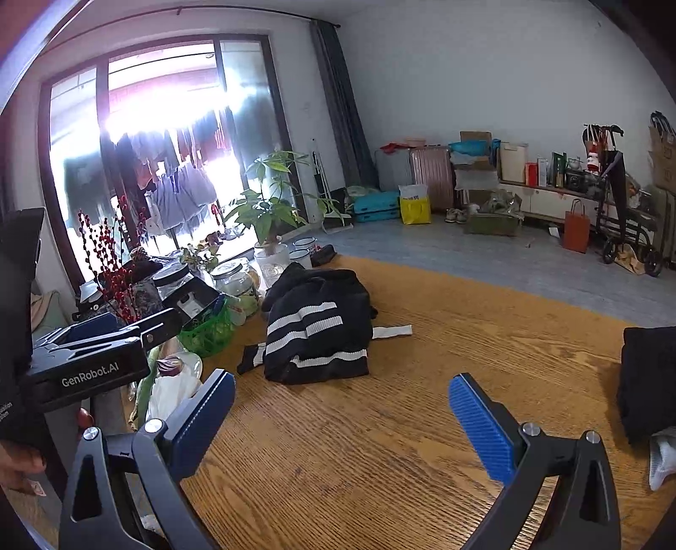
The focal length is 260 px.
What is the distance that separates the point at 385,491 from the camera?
8.54 inches

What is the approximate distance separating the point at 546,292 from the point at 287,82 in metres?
2.681

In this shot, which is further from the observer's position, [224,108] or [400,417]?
[224,108]

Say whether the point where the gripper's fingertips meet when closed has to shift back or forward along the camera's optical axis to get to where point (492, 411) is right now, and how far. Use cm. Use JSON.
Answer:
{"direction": "back", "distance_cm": 5.2}

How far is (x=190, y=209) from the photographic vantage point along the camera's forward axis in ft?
6.712

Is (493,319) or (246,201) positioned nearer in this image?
(493,319)

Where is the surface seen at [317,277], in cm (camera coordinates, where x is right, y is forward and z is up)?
(-4.5, 54.5, 3.8)

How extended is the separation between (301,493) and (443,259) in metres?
1.544

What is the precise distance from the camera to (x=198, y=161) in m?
1.889

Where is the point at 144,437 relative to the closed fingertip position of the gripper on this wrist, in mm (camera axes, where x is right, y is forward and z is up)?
(-63, -72, -9)

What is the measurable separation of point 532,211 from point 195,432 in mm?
2333

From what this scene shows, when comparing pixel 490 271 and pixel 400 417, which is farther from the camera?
pixel 490 271

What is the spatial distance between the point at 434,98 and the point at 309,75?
1256 mm

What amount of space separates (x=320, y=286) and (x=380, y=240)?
156.1 centimetres

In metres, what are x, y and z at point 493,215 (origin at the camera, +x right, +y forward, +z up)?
(1.127, 1.599, 0.586)

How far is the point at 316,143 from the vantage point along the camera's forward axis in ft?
7.415

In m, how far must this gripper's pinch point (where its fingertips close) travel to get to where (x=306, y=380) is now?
0.263

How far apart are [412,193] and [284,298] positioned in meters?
1.905

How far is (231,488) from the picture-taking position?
0.237 m

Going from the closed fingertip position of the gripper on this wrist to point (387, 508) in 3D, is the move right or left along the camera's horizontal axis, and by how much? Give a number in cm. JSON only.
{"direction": "right", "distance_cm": 4.9}

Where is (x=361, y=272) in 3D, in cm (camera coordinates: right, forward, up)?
(5.6, 65.1, 5.8)

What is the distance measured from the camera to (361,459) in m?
0.256

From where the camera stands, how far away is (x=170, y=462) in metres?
0.057

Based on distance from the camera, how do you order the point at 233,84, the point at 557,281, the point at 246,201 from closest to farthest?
the point at 246,201 < the point at 557,281 < the point at 233,84

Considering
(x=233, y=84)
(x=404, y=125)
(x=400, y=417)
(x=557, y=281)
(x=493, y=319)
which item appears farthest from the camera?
(x=404, y=125)

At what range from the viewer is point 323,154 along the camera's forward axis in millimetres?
2340

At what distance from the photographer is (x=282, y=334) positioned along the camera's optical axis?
0.458 m
